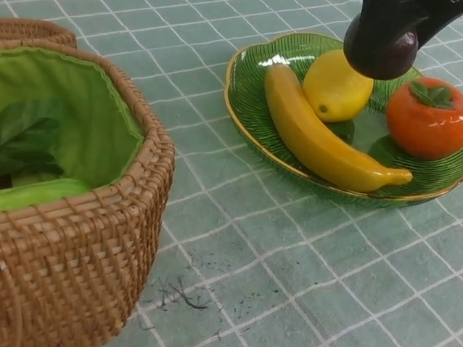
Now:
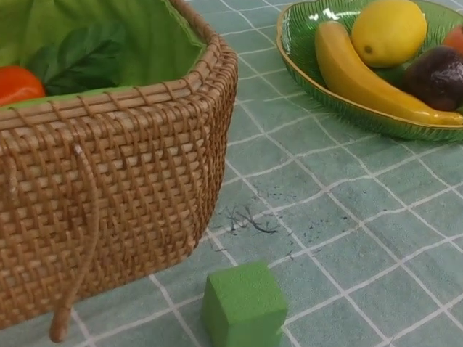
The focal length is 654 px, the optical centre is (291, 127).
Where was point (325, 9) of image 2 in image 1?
[278, 54]
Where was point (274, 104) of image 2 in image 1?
[217, 158]
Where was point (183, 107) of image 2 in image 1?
[112, 214]
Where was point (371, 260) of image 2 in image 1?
[297, 341]
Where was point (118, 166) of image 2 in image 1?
[43, 274]
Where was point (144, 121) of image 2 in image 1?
[70, 232]
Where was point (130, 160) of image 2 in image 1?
[56, 267]
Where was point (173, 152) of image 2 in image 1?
[101, 255]
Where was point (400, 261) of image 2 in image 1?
[325, 342]
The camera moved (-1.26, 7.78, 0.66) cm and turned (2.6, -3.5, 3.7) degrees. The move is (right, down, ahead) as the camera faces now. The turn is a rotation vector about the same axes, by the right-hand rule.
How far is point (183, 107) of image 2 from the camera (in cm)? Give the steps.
Same point in image 1: (112, 214)
Lens distortion: small
With the camera's turn undone = (112, 214) rotated by (-2.6, 3.5, -3.7) degrees = (160, 253)
Shift in y = 253 - 107 = 146 px
Pixels from centre = 253 - 127 = 126 px
Depth = (focal length × move down - pixels from centre × move ahead) / shift = (654 × 7.78 - 126 × 0.66) / 146 = (5088.12 - 83.16) / 146 = 5004.96 / 146 = 34.3 cm
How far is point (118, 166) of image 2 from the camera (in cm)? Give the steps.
Same point in image 1: (43, 274)
Lens distortion: small
With the camera's turn undone = (43, 274) rotated by (-2.6, 3.5, -3.7) degrees = (96, 316)
Shift in y = 316 - 166 = 150 px
Pixels from centre = 316 - 127 = 189 px
Depth = (focal length × move down - pixels from centre × move ahead) / shift = (654 × 7.78 - 189 × 0.66) / 150 = (5088.12 - 124.74) / 150 = 4963.38 / 150 = 33.1 cm
